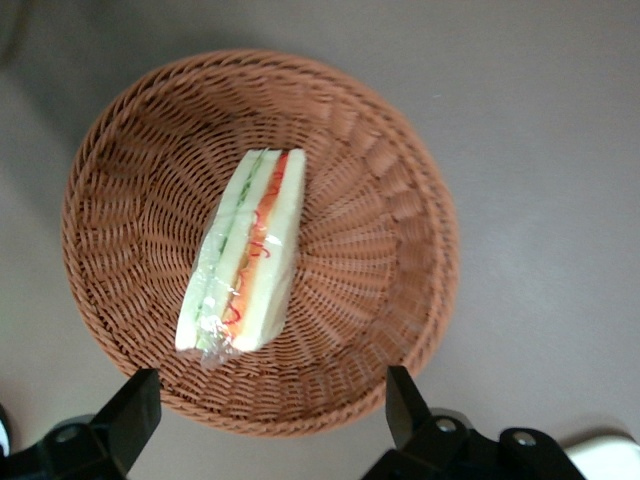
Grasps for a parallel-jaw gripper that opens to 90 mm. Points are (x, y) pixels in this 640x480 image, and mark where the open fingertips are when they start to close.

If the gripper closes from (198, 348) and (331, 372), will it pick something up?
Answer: No

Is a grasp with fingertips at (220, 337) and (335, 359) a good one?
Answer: No

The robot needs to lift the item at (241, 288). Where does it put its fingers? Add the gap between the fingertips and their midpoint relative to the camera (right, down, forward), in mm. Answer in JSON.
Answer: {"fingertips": [[181, 291], [288, 295]], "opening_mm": 68, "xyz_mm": [-55, 30, 239]}

